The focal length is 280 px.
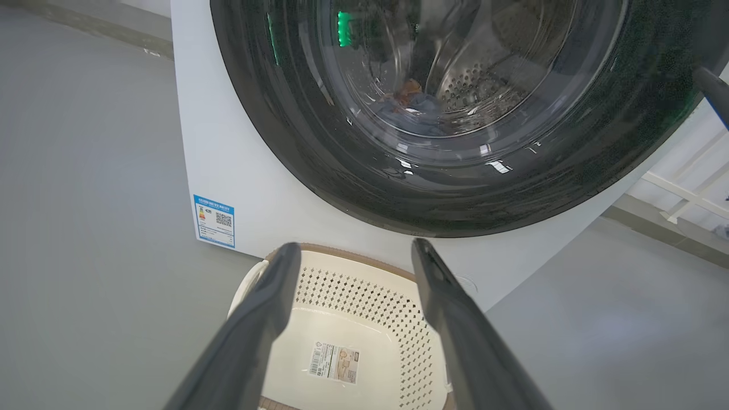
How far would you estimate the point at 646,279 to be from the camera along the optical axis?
908 mm

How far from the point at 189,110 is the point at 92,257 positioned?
317 mm

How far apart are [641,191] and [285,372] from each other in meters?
1.727

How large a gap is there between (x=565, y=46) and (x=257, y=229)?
464 mm

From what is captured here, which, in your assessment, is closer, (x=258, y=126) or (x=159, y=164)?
(x=258, y=126)

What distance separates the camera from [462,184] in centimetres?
33.7

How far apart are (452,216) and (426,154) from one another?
0.086m

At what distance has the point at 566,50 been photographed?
26.8 cm

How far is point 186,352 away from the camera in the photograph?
0.383 metres

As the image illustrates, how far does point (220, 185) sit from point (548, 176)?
42.9 cm

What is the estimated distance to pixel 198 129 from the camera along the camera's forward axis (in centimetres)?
35.0

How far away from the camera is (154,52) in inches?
37.82

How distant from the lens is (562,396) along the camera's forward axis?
0.499m

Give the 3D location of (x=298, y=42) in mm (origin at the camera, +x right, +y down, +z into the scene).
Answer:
(-62, -154, 272)

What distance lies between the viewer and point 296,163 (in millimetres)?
333

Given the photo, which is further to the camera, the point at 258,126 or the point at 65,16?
the point at 65,16

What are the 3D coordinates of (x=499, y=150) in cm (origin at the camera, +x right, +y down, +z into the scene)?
(16.6, -5.9, 33.3)

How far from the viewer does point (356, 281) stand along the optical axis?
1.497 ft

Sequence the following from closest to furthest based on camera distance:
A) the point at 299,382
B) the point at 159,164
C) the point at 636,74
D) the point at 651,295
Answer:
the point at 636,74 < the point at 299,382 < the point at 159,164 < the point at 651,295

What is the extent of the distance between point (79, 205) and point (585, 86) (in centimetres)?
78.1

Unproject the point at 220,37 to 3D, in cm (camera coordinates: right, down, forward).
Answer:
(-13.3, -15.2, 25.8)

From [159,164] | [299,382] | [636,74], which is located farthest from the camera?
[159,164]

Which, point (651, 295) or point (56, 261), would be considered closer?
point (56, 261)
